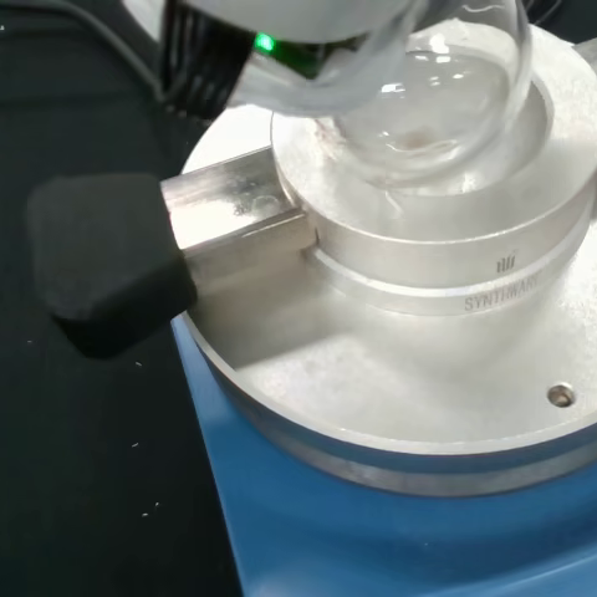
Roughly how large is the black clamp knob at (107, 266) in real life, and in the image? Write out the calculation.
Real span ≈ 4.2 cm
Endpoints: (77, 177), (134, 343)
Span in the image = sqrt((134 - 77)^2 + (343 - 177)^2) = 176 px
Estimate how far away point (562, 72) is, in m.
0.179
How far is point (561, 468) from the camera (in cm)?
17.9
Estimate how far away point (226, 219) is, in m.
0.171
